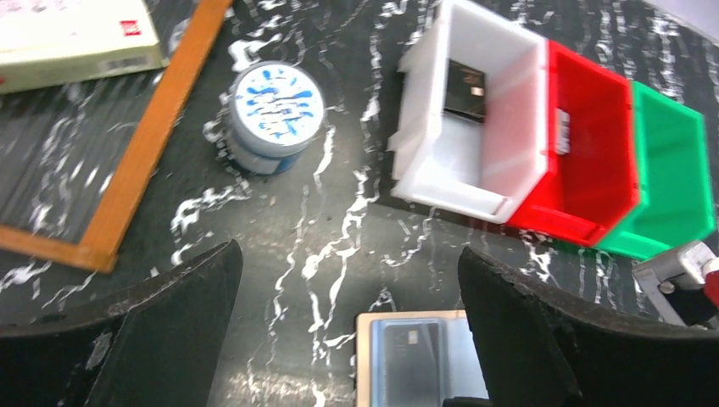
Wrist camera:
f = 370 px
- Which side edge of the image is the red bin at (582, 198) not close to, right or left?
- Left.
- Compared with the spot now at the image centre, does the red bin at (582, 198) slip out of the picture later or earlier when the camera turns right?
- Later.
